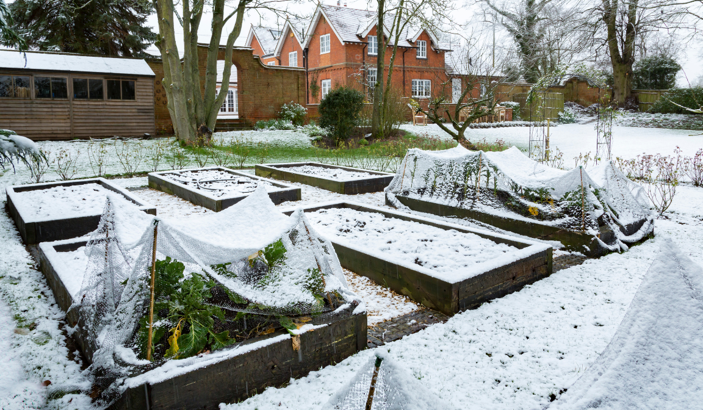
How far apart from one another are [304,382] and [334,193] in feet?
21.7

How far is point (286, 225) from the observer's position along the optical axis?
3282 millimetres

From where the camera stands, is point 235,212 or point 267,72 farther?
point 267,72

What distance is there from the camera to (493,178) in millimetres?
6712

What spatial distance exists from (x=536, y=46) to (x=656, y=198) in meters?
14.0

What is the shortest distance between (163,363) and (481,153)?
5.30 m

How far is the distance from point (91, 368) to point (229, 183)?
6.56m

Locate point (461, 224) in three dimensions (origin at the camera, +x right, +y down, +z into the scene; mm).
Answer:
(1506, 264, 6569)

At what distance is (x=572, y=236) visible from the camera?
552cm

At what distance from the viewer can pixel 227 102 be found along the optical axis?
104 feet

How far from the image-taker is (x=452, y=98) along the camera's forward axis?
30.1m

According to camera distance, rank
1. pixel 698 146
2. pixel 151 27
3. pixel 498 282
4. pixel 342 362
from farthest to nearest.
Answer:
pixel 151 27 → pixel 698 146 → pixel 498 282 → pixel 342 362

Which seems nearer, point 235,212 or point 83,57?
point 235,212

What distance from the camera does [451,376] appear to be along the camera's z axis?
292cm

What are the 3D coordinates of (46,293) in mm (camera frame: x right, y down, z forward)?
(-2662, 768, 4197)

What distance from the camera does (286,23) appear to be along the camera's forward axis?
3163 centimetres

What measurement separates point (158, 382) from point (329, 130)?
1472cm

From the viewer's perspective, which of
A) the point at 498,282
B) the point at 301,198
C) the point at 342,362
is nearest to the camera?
the point at 342,362

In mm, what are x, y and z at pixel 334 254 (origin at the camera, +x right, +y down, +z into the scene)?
(-126, 359, 3463)

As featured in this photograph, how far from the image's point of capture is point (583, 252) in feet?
17.8

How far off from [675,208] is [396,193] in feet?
15.0

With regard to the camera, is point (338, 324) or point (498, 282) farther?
point (498, 282)

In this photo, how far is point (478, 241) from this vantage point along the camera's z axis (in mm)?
5094
